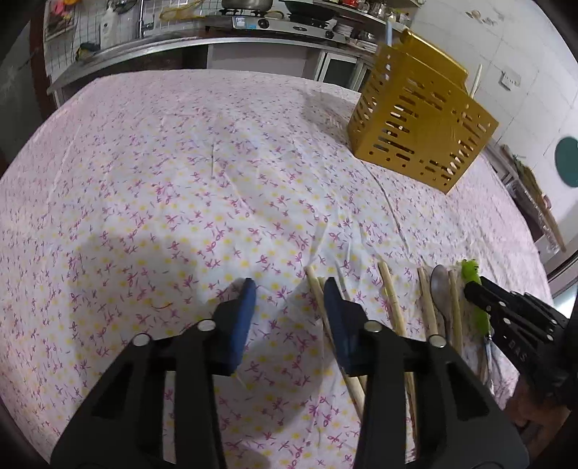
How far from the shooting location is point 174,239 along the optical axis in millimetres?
126

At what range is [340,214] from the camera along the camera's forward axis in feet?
0.560

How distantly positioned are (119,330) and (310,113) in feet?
0.970

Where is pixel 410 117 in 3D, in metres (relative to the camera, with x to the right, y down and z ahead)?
(0.123, -0.114, 0.179)

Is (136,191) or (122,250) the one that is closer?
(122,250)

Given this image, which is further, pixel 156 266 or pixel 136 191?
pixel 136 191

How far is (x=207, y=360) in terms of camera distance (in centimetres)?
6.2

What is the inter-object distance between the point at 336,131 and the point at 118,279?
0.265m

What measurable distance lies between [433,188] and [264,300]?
25.3 centimetres

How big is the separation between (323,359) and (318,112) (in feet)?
0.922

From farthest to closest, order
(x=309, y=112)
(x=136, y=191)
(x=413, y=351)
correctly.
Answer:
(x=309, y=112) > (x=136, y=191) > (x=413, y=351)

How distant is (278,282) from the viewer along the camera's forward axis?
12.9 centimetres

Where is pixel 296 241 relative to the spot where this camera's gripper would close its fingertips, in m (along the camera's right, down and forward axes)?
(0.005, -0.028, 0.016)

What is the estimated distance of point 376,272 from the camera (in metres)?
0.147

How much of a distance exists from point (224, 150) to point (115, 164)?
0.337 ft

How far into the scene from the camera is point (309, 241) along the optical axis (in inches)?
5.88

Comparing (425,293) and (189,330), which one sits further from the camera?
(425,293)

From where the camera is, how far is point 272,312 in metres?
0.118

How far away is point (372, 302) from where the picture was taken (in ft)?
0.441

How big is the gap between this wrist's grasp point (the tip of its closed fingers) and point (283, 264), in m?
0.015

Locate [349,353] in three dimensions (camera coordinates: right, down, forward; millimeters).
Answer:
(22, 45, 70)

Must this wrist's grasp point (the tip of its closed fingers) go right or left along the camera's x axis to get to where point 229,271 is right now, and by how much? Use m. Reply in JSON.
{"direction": "left", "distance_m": 0.034}

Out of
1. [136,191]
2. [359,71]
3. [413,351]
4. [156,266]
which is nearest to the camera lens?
[413,351]

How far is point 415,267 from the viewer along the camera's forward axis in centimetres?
15.8

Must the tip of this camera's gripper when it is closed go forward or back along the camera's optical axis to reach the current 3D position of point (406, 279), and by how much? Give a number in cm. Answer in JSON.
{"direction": "forward", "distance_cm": 1.9}

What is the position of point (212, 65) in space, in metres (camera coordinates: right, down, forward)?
(-0.301, -0.658, 0.662)

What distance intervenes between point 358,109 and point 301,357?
0.265 meters
